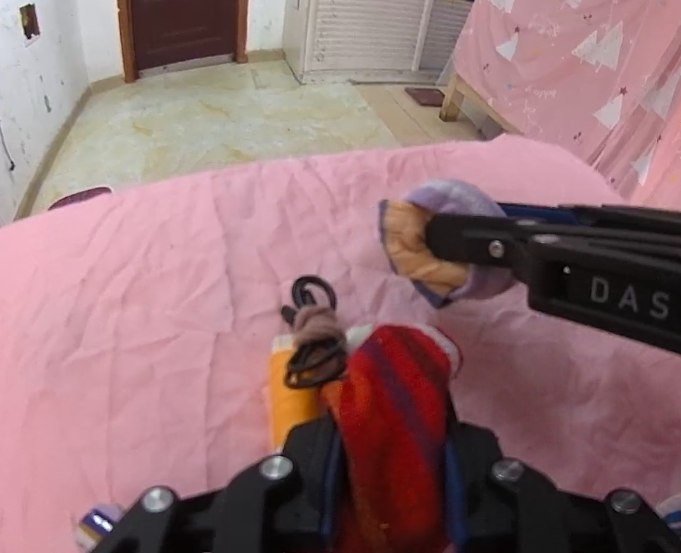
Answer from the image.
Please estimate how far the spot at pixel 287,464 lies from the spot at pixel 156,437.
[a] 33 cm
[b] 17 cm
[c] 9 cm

[c]

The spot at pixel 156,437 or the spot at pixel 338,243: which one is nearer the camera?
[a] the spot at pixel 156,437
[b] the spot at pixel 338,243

[a]

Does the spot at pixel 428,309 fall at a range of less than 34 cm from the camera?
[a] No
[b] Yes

[b]

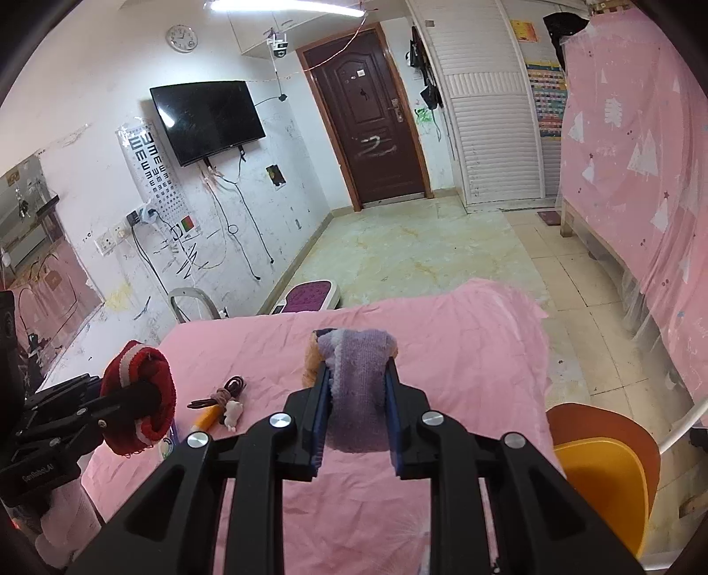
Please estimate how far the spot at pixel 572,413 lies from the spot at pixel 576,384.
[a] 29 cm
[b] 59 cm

[b]

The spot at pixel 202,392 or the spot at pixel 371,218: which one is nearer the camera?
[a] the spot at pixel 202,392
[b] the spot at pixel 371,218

[a]

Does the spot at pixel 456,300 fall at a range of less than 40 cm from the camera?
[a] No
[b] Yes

[b]

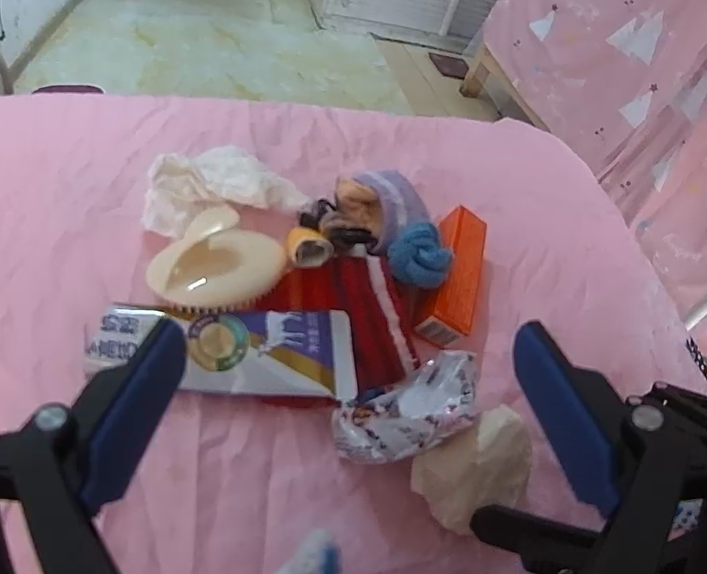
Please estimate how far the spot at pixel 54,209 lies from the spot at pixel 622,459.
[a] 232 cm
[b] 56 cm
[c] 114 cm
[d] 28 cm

[d]

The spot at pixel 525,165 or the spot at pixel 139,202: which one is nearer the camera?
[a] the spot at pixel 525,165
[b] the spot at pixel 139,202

[b]

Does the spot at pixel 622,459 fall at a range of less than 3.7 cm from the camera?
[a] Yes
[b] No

[b]

